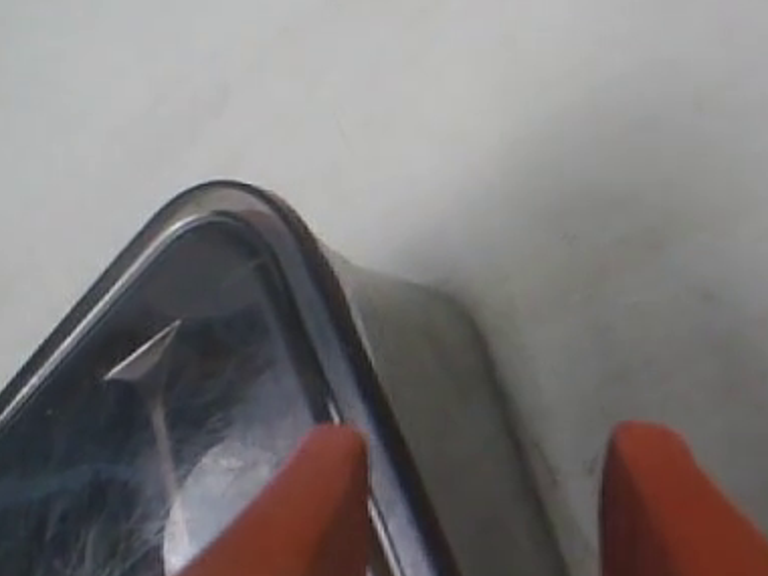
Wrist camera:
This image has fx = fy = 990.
Query: Going 200 mm along the direction the fingers point: short of the lid @ 69,467 still? (Y/N)
Result: N
Query: lateral delta fingertips to the lid @ 69,467
Result: left by 93 mm
